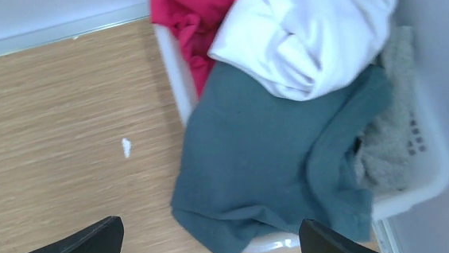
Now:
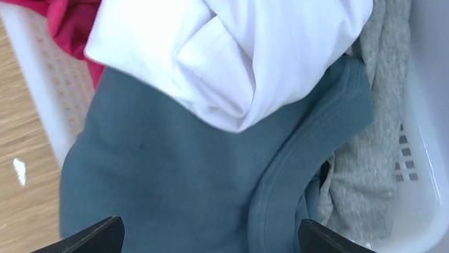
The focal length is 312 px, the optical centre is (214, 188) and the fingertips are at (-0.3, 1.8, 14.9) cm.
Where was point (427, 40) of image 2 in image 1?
[425, 57]
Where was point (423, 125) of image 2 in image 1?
[426, 110]
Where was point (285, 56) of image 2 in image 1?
[336, 55]
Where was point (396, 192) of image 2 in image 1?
[410, 162]
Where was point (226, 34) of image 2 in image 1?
[301, 43]
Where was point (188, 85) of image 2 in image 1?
[276, 71]
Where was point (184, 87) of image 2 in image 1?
[273, 72]
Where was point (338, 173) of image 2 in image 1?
[367, 146]
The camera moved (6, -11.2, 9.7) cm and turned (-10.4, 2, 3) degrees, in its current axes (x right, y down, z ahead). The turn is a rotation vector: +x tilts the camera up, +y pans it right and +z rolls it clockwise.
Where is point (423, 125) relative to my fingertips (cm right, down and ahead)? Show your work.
In image 1: (426, 110)
Lens distortion: small
Without the rotation = (426, 110) rotated by (10.4, -2, -3) degrees = (418, 37)
Parallax in y = 37 - 125 = -88 px
Pixels from centre = 37 - 188 = -151 px
Depth = (focal length · move down - pixels from centre · move ahead) / parallax = (312 · (-11.2) - (-151) · 9.7) / (-88) = (-3494.4 - (-1464.7)) / (-88) = -2029.7 / (-88) = 23.1 cm
Right of the camera ≈ 15.7 cm
Down from the camera ≈ -4.7 cm
From the fingertips = (right, down, depth) - fingertips = (15.7, -4.7, 23.1) - (-0.3, 1.8, 14.9) = (16.0, -6.5, 8.2) cm
Between the fingers? no
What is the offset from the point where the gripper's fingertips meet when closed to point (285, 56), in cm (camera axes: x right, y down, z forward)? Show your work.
In image 1: (336, 55)
Lens distortion: small
Without the rotation = (336, 55) rotated by (10.4, -2, -3) degrees = (326, -23)
Parallax in y = -23 - 56 = -79 px
Pixels from centre = -23 - 188 = -211 px
Depth = (focal length · move down - pixels from centre · move ahead) / parallax = (312 · (-11.2) - (-211) · 9.7) / (-79) = (-3494.4 - (-2046.7)) / (-79) = -1447.7 / (-79) = 18.3 cm
Right of the camera = (x - centre x) · depth / focal length = (285 - 214) · 18.3 / 312 = 4.2 cm
Down from the camera = (y - centre y) · depth / focal length = (56 - 188) · 18.3 / 312 = -7.7 cm
From the fingertips = (right, down, depth) - fingertips = (4.2, -7.7, 18.3) - (-0.3, 1.8, 14.9) = (4.5, -9.5, 3.4) cm
Between the fingers? no
